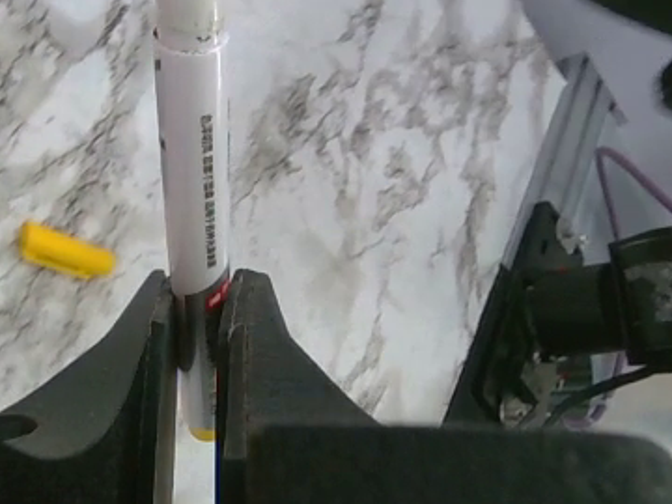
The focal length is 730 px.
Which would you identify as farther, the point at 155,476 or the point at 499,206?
the point at 499,206

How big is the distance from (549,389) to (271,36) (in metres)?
0.323

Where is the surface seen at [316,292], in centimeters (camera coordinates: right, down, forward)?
(-1.1, 2.1, 40.5)

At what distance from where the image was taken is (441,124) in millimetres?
534

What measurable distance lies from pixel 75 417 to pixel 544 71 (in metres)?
0.664

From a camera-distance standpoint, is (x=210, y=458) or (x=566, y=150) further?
(x=566, y=150)

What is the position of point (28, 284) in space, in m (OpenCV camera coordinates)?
(-0.122, 0.013, 0.281)

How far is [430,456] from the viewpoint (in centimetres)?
3.5

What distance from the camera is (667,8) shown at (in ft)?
0.426

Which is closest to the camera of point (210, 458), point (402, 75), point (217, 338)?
point (217, 338)

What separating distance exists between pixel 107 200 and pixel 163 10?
0.242 metres

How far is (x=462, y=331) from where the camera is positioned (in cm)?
50.3

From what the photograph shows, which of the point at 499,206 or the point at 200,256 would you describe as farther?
the point at 499,206

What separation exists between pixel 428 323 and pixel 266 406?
15.78 inches

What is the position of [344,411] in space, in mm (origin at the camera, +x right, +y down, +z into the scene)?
(1, 18, 84)

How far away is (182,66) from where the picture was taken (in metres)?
0.090

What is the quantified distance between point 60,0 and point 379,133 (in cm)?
22.7

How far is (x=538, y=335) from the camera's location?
21.38 inches

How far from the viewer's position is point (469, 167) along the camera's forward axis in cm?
55.1

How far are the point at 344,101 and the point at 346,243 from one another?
91 millimetres

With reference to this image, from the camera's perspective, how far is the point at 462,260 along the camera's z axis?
0.519m

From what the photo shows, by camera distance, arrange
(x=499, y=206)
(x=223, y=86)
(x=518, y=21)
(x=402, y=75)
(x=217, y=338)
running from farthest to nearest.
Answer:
(x=518, y=21), (x=499, y=206), (x=402, y=75), (x=217, y=338), (x=223, y=86)

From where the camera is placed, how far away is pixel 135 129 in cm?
33.2
